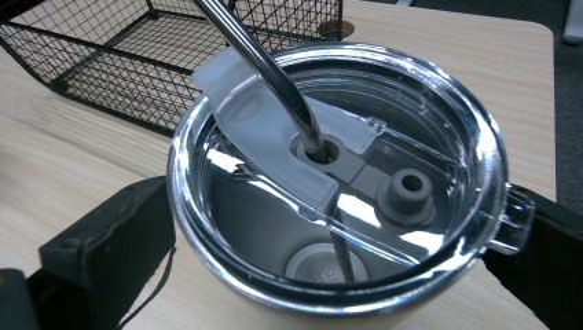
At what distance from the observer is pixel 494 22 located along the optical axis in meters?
0.378

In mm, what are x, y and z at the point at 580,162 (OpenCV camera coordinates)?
(935, -6, 959)

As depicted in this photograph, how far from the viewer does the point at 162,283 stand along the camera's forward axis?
0.739ft

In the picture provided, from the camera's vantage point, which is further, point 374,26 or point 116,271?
point 374,26

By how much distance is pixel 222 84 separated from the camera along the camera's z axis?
0.085 m

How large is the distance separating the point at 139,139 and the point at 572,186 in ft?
3.928

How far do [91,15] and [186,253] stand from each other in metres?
0.484

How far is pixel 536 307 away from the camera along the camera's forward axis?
6.9 centimetres

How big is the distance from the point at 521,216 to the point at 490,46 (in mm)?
373

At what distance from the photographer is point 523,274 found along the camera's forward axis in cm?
6.9

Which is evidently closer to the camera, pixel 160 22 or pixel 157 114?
pixel 157 114

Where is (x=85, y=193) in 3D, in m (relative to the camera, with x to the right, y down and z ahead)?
(-0.195, 0.027, 0.282)

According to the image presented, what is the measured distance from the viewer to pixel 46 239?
0.844 ft

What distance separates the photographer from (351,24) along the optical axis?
0.410 m

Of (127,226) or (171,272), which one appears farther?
(171,272)

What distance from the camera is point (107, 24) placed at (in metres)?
0.474

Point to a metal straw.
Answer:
(263, 62)

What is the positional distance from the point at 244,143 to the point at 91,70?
42.2 cm
